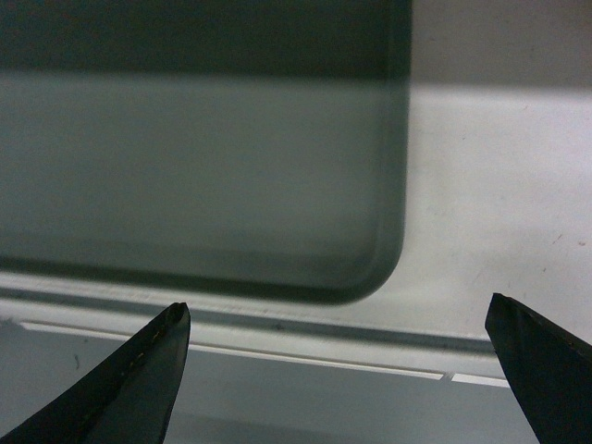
wrist cam up-down from the tool axis to the tray near (199, 157) (millimetres; count down as positive): -4
